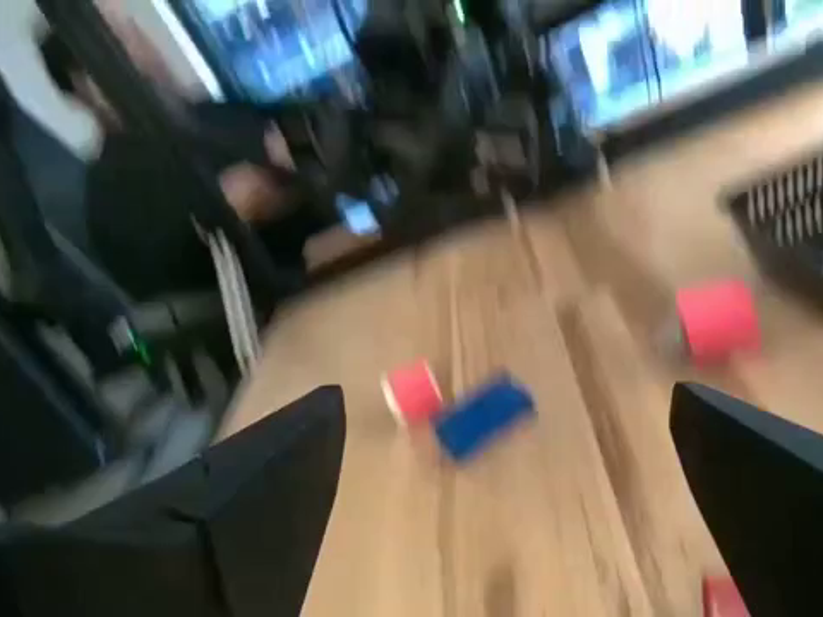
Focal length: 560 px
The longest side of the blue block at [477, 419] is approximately 63 millimetres.
